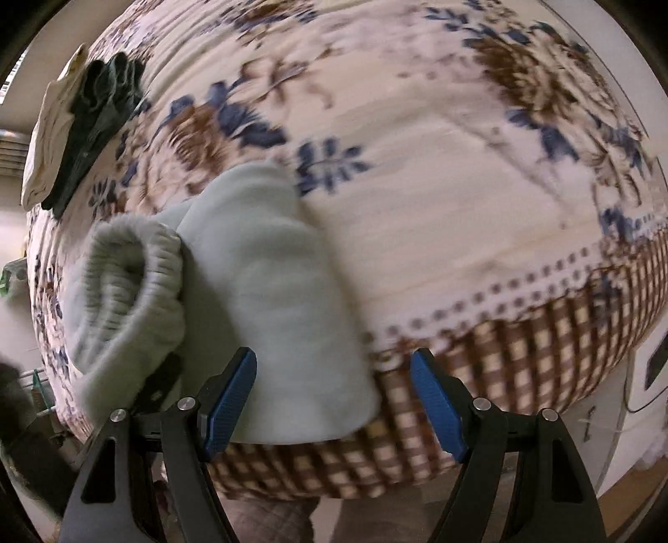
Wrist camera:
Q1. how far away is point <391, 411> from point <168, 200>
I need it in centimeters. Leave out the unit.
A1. 31.9

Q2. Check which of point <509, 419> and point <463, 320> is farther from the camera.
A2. point <463, 320>

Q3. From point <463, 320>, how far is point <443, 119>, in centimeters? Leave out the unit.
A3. 18.6

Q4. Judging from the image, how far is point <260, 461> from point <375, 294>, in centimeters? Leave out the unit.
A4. 20.2

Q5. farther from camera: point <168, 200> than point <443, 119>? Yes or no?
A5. Yes.

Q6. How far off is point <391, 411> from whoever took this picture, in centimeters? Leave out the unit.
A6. 19.2

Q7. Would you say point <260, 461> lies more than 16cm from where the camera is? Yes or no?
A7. Yes.

